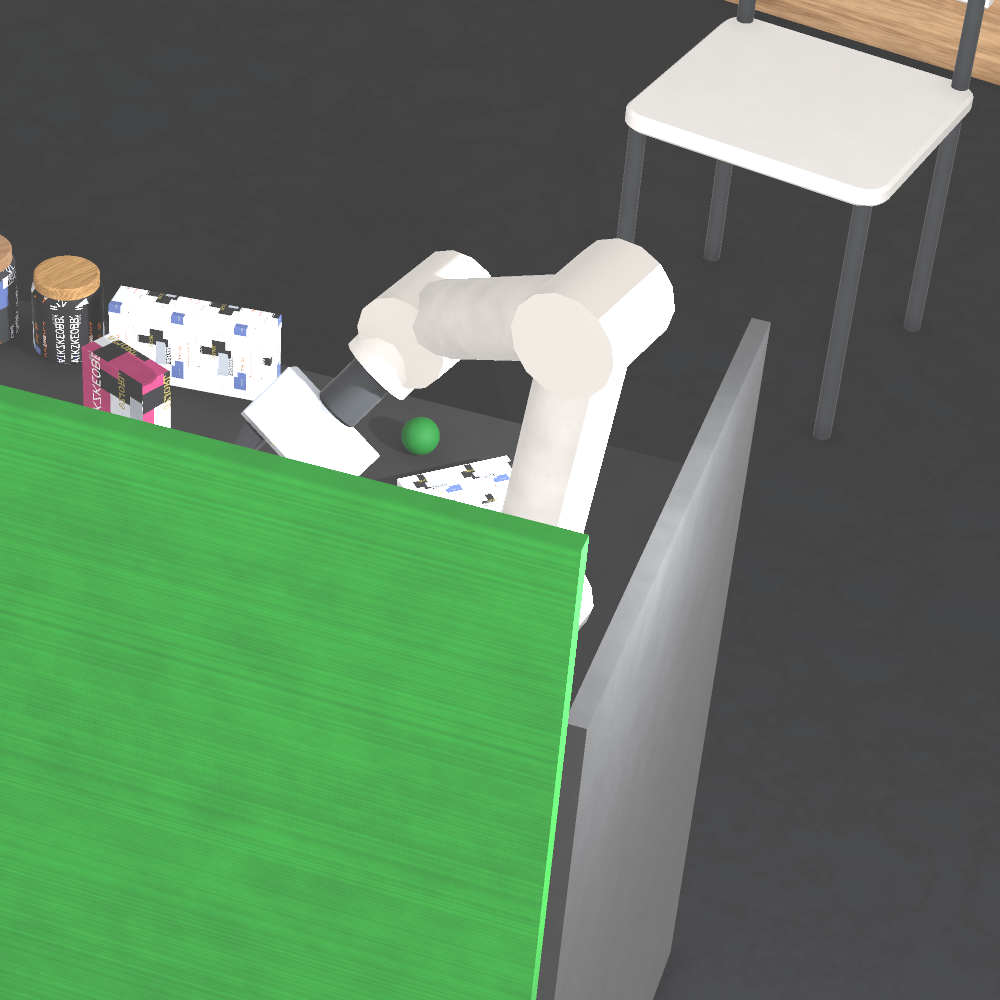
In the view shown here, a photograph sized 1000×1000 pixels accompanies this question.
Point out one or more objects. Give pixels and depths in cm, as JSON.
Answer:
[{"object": "jar", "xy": [66, 308], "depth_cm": 275.2}]

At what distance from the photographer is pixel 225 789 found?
2.200 m

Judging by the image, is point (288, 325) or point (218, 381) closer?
point (218, 381)

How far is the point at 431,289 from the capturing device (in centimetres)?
227.5

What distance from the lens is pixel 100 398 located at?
2.553m

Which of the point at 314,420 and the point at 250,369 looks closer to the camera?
the point at 314,420

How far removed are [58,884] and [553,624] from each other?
0.631 metres

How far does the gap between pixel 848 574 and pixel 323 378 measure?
1.247m

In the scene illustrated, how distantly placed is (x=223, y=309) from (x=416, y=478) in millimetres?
303

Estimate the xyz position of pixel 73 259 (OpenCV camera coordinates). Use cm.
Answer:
(-46.5, -26.2, 279.0)

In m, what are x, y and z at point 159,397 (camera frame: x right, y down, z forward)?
(-0.335, -0.101, 2.521)

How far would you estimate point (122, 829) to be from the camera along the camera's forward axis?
2.272 meters

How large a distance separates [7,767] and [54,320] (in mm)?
654

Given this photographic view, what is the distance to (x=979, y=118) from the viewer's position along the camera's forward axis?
4967mm

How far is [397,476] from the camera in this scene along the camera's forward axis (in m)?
2.683

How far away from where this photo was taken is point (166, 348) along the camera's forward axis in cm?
275.6

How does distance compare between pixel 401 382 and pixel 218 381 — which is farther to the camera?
pixel 218 381

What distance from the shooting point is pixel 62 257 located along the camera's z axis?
9.160 ft
